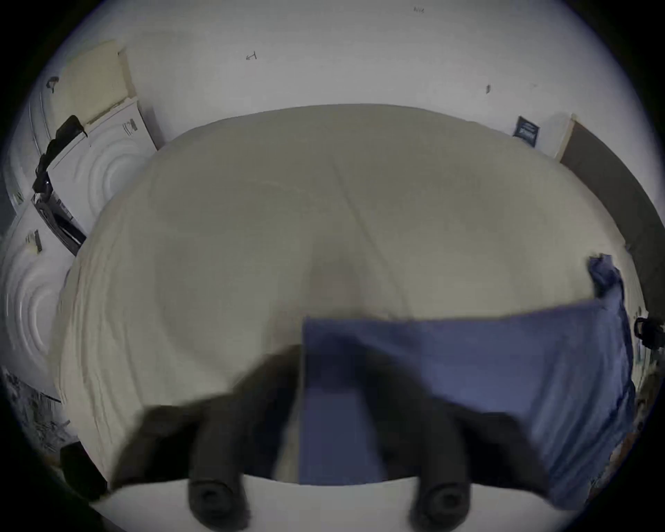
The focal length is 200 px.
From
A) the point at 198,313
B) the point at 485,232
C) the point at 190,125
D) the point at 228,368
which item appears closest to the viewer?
the point at 228,368

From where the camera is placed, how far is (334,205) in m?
0.203

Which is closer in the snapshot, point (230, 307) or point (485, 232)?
point (230, 307)

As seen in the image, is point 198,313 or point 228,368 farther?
point 198,313

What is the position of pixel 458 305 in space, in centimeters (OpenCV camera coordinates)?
(9.9, 3.1, 13.4)

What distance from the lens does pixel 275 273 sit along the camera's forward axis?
0.526 ft

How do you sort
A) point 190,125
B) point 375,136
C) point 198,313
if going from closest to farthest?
point 198,313
point 375,136
point 190,125

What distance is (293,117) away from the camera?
0.459m

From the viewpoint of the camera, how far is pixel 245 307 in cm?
14.4

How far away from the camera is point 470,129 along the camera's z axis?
43.6cm

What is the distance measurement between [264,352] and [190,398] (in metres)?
0.080

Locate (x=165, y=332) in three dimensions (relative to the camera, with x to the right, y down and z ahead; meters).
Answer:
(-0.157, 0.062, 0.133)

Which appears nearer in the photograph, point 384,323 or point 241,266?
point 384,323

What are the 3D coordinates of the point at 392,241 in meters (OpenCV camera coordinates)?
(0.054, -0.023, 0.171)

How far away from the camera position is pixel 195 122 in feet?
2.063

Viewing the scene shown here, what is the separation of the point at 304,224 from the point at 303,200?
4.0 centimetres

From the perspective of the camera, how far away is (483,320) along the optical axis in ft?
0.415

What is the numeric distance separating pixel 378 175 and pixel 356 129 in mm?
214

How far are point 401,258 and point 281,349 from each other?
11.9 cm

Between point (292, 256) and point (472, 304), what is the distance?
15.9 centimetres

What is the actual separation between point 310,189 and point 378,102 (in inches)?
27.81

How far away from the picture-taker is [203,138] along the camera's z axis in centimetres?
46.6

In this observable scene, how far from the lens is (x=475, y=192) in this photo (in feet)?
0.708
